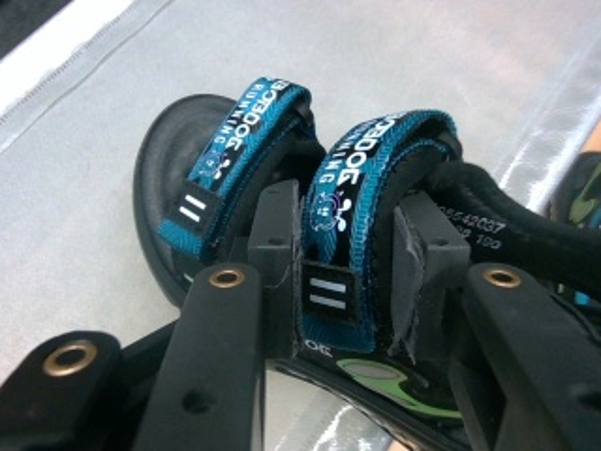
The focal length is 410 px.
does the camera sit more than 35 centimetres from the surface at x=470, y=59
a) No b) Yes
a)
which one is more distant the surface at x=376, y=404 or the surface at x=363, y=211
a) the surface at x=376, y=404 b) the surface at x=363, y=211
a)
Could you estimate how far the surface at x=393, y=305 is from the camera?
a) 7.0 centimetres b) 9.8 centimetres
b)
Please tell me the depth of the surface at x=524, y=132 as seen from the camera.
a) 11.8 centimetres b) 19.3 centimetres
b)
Can you estimate how far the surface at x=363, y=211 is from the surface at x=506, y=166?
a) 22.6 centimetres b) 40.7 centimetres c) 12.6 centimetres
c)
How far from the camera would you say the surface at x=378, y=104 is?
a) 44.0 centimetres b) 9.8 centimetres c) 20.7 centimetres d) 93.2 centimetres
c)
